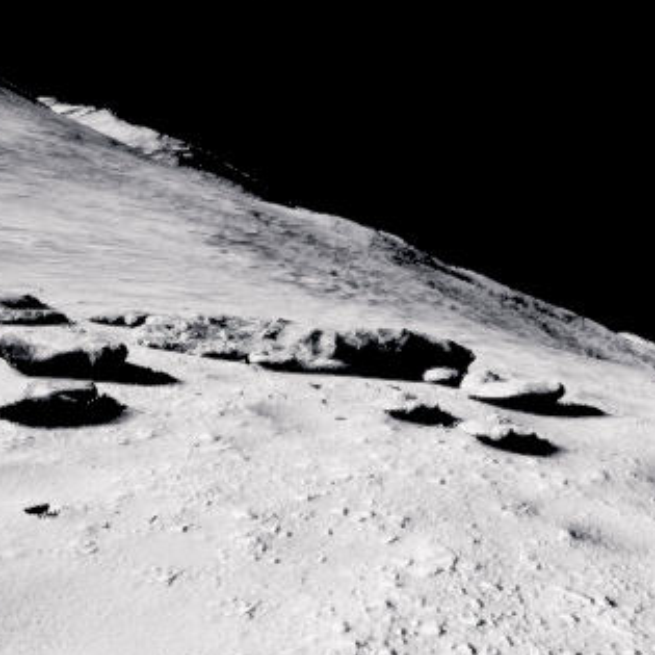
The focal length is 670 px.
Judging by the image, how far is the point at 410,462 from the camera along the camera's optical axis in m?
4.04

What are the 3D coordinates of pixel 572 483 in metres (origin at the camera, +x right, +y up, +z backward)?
(1.50, -0.96, -3.82)

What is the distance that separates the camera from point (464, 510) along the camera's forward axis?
3234 mm

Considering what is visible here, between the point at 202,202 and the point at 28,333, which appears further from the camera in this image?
the point at 202,202

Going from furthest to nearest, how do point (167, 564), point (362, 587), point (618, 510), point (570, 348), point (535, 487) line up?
point (570, 348) > point (535, 487) > point (618, 510) > point (167, 564) > point (362, 587)

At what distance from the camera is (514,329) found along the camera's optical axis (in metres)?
60.2

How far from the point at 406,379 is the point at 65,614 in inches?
213

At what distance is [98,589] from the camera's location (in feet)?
7.97

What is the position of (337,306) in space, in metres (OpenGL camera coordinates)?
(0.46, 0.56, -20.59)

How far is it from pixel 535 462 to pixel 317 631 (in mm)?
2528

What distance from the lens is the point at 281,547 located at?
277 centimetres

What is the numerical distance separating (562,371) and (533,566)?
7.95m

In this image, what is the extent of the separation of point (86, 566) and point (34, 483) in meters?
1.02

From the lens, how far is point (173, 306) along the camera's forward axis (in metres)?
13.3

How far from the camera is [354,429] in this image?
4.81m

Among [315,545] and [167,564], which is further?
[315,545]

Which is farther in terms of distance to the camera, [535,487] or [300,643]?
[535,487]

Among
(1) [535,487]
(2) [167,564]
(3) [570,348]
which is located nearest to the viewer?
(2) [167,564]

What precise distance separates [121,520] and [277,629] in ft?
3.71

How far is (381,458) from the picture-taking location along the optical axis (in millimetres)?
4084

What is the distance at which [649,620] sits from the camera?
7.17 feet

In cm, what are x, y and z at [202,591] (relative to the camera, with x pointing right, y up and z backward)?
(-42, -95, -241)

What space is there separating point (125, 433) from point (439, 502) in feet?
6.91
